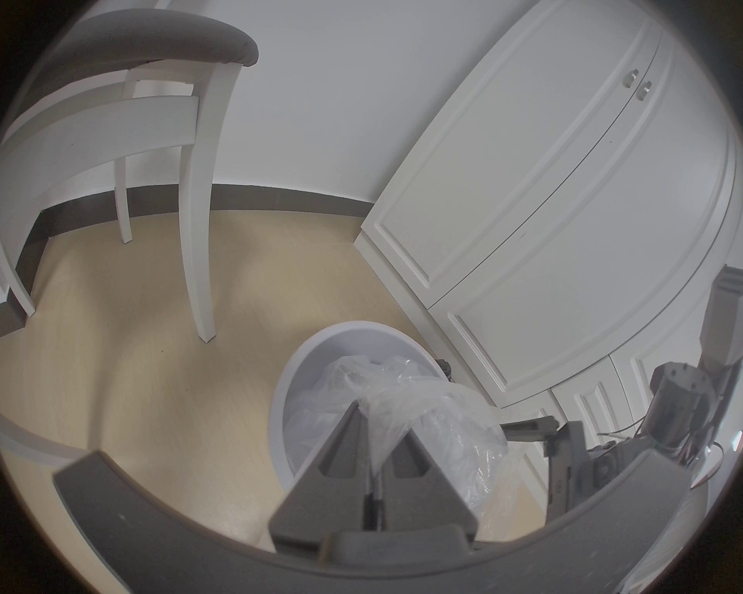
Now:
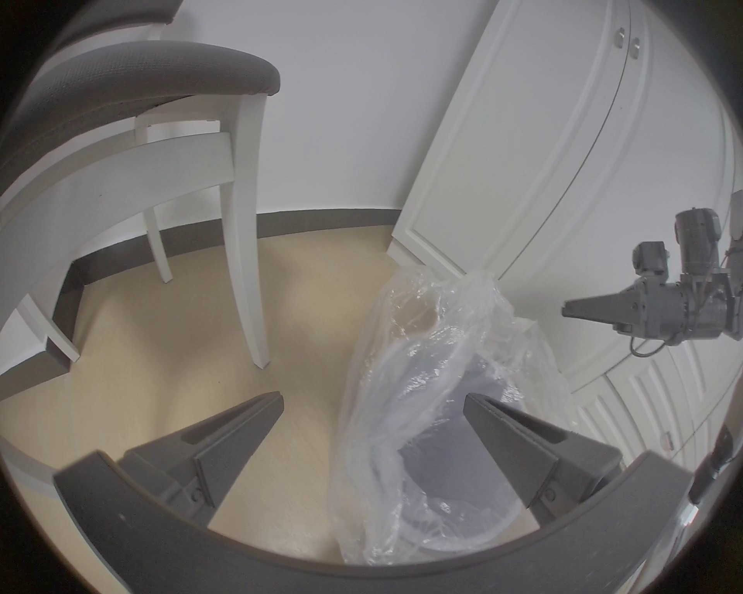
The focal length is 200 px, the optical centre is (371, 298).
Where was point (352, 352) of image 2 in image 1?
[300, 336]
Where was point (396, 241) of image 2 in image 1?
[364, 234]
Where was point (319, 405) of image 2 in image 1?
[260, 385]
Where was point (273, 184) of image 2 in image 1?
[249, 156]
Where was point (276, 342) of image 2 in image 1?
[224, 317]
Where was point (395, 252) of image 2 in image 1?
[361, 244]
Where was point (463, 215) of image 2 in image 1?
[432, 219]
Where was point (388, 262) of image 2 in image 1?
[353, 253]
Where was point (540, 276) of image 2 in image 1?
[496, 288]
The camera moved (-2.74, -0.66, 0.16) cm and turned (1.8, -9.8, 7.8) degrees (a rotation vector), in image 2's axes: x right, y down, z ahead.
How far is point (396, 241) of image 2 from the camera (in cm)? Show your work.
In image 1: (364, 234)
Lens distortion: small
Corrected for the turn = (364, 234) rotated by (-1.8, 9.8, -7.8) degrees = (390, 240)
Disparity in x = 390 − 396 = -6 px, too small to triangulate
Depth by eye ≈ 76.0 cm
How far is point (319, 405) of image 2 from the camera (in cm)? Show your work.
In image 1: (260, 385)
Lens distortion: too large to triangulate
Depth by eye ≈ 35.1 cm
